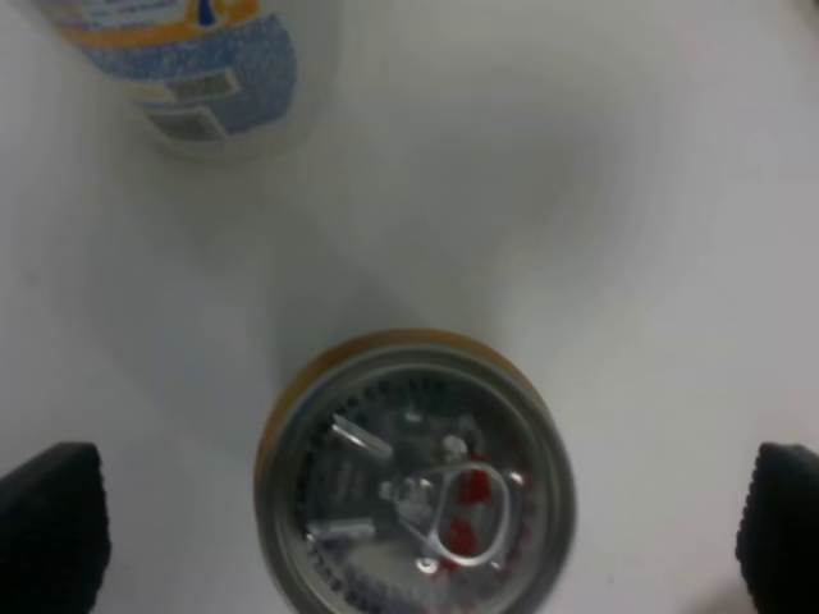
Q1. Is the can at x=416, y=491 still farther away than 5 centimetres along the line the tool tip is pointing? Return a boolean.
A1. False

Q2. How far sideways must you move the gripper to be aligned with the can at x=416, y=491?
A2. Left 0.3 centimetres.

